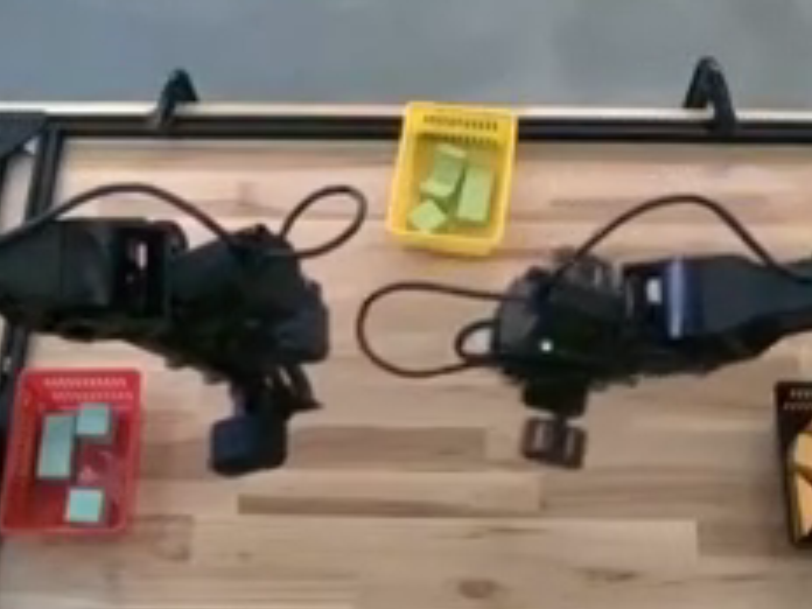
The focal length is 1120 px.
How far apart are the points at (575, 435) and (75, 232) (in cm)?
42.2
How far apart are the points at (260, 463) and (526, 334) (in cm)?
22.1
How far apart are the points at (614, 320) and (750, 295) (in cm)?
9.8
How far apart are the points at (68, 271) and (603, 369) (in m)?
0.396
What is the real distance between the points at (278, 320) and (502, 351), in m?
0.178
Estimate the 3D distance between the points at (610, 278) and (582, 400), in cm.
10.7
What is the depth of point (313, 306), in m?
0.817
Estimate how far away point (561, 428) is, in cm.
90.2
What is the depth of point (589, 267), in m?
0.937
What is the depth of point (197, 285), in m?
0.745
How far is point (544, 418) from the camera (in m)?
0.896
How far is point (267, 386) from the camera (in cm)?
84.9
